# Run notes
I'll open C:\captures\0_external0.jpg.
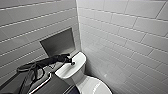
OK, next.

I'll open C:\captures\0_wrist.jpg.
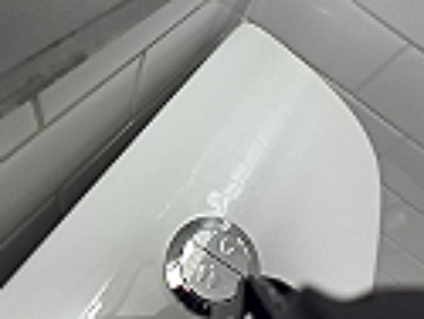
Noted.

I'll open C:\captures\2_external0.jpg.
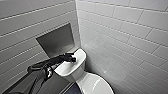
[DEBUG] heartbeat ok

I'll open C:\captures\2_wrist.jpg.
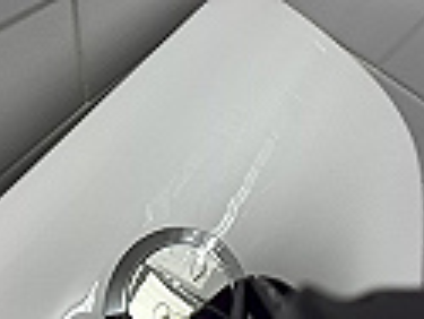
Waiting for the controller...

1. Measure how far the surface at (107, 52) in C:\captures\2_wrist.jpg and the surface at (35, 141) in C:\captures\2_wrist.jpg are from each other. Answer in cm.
Measured in 3D, the distance from the surface at (107, 52) in C:\captures\2_wrist.jpg to the surface at (35, 141) in C:\captures\2_wrist.jpg is 6.7 cm.
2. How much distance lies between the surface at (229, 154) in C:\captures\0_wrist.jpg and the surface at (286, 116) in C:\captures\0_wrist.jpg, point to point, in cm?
distance from the surface at (229, 154) in C:\captures\0_wrist.jpg to the surface at (286, 116) in C:\captures\0_wrist.jpg is roughly 7.3 cm
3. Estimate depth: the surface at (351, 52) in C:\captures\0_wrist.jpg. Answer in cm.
From the lens, the surface at (351, 52) in C:\captures\0_wrist.jpg is about 31.8 cm away.
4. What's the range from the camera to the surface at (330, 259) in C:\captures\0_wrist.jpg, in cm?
The distance from the camera to the surface at (330, 259) in C:\captures\0_wrist.jpg comes out to 21.2 cm.
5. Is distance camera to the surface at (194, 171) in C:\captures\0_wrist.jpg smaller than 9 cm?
No.
